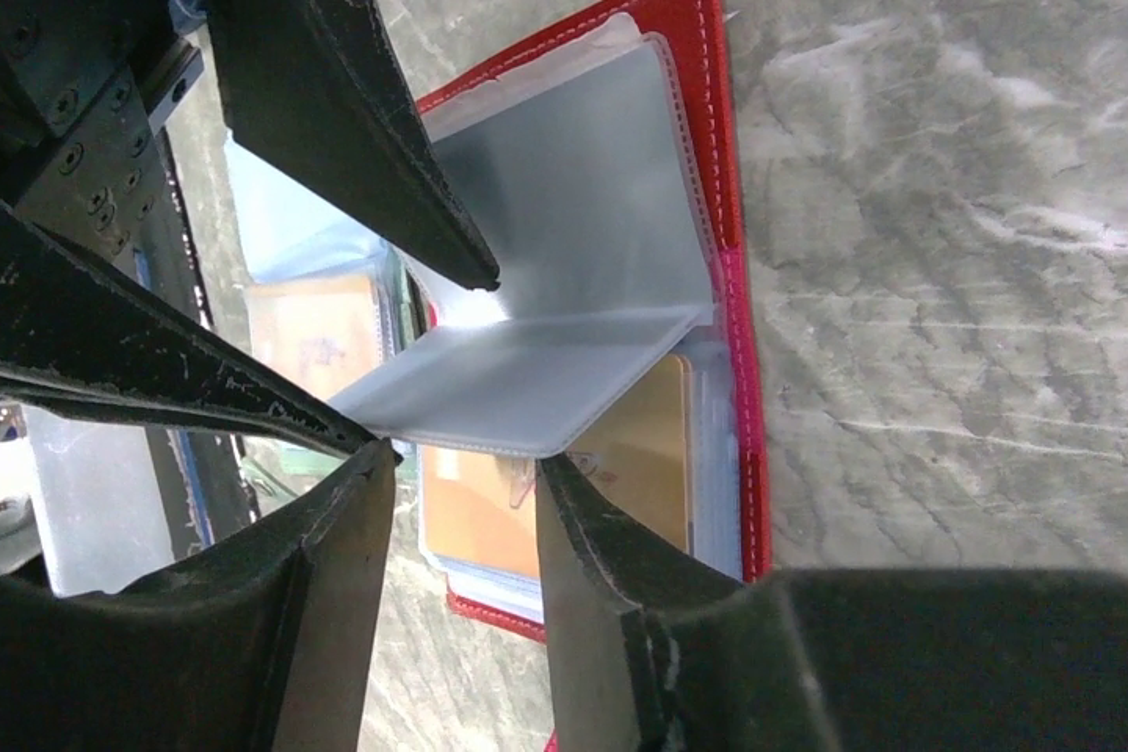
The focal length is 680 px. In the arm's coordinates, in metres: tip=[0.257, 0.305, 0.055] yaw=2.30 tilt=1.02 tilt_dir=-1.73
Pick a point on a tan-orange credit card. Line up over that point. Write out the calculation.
Tan-orange credit card: pixel (633, 453)
Spot straight below the gripper: (582, 428)
Offset right in the image ≈ 0.027 m
Offset up in the image ≈ 0.002 m
Image right, in the arm's axes = (cos(yaw), sin(yaw)) = (cos(2.30), sin(2.30)) = (-0.666, 0.746)
Image up, in the arm's axes = (-sin(yaw), cos(yaw)) = (-0.746, -0.666)
Move = offset right * image right + offset up * image up = 0.027 * (-0.666, 0.746) + 0.002 * (-0.746, -0.666) = (-0.019, 0.019) m
New position = tip + move = (0.257, 0.305) + (-0.019, 0.019) = (0.238, 0.324) m
Distance to move = sqrt((-0.019)^2 + 0.019^2) = 0.027 m
Lined up to begin with (within 0.02 m)? 0.027 >= 0.02, so no
